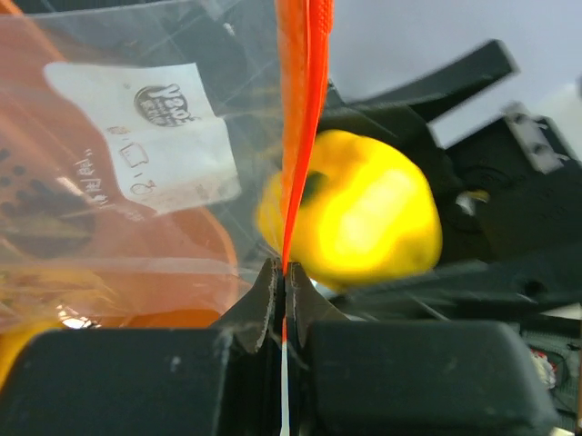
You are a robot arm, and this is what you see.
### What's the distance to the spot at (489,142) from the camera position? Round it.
That's 19 centimeters.

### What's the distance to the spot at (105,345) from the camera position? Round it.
That's 3 centimeters.

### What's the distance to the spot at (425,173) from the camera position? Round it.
That's 20 centimeters.

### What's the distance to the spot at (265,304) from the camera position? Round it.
That's 9 centimeters.

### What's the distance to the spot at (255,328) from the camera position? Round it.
That's 8 centimeters.

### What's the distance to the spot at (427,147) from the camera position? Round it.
That's 20 centimeters.

